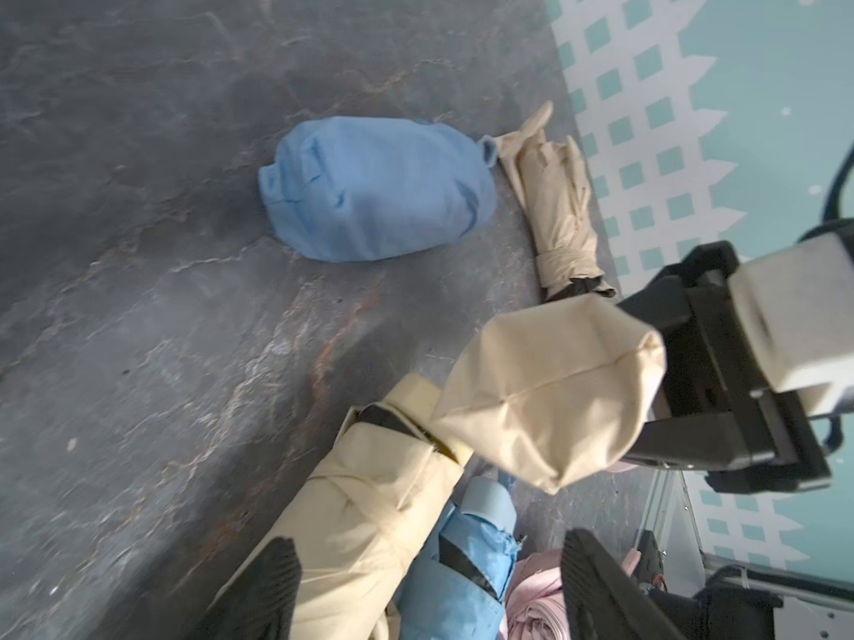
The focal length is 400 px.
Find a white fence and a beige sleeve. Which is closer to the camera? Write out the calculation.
White fence: pixel (648, 192), depth ≈ 56.9 cm
Beige sleeve: pixel (547, 397), depth ≈ 12.2 cm
Depths: 12.2 < 56.9
Closer: beige sleeve
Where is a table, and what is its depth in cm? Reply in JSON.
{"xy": [64, 266], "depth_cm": 14.4}
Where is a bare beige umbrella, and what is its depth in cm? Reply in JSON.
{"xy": [368, 525], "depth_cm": 16.1}
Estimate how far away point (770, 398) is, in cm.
16.8
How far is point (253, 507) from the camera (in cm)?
18.0
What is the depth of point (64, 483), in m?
0.137
